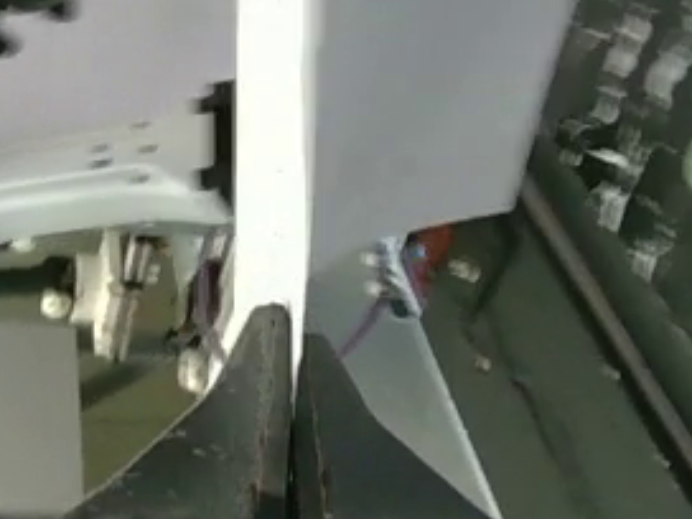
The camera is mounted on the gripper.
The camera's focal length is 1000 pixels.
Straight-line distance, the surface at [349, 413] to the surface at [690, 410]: 0.356 m.
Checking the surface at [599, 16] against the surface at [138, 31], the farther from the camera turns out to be the surface at [138, 31].
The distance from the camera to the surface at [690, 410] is 0.423 m.
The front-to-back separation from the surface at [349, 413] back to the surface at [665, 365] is 0.340 m.
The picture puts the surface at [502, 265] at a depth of 0.563 m.
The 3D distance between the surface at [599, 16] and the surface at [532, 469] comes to 0.233 m.
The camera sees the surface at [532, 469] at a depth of 0.522 m.
